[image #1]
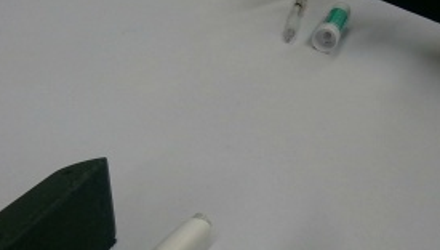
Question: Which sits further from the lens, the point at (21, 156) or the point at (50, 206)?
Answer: The point at (21, 156)

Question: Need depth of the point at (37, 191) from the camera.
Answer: 2.9 in

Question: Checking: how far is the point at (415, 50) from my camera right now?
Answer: 16.0 in

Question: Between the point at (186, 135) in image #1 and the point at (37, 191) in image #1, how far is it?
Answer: 5.8 in

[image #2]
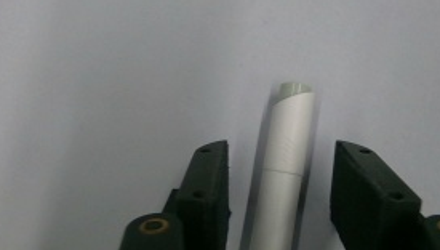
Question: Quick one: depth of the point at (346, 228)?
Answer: 3.2 in

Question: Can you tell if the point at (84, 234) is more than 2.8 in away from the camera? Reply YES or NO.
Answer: YES

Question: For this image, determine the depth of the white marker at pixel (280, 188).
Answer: 4.0 in

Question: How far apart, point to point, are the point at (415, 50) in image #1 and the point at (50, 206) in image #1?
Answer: 17.5 in

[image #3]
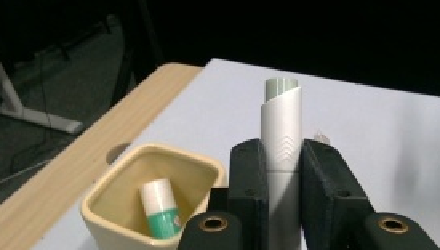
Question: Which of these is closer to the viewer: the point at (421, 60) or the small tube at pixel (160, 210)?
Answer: The small tube at pixel (160, 210)

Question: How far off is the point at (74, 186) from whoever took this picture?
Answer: 16.9 in

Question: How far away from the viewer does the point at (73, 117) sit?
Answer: 67.1 in

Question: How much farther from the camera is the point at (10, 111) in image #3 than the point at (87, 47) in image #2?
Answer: 62.4 in

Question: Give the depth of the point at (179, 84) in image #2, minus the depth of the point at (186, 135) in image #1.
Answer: -3.9 in

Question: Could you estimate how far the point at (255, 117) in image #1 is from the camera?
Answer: 9.6 in

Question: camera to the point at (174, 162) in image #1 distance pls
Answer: 7.9 in

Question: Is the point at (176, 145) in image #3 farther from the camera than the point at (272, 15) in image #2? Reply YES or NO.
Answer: YES

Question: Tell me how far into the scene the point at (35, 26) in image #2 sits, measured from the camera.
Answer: 5.1 in

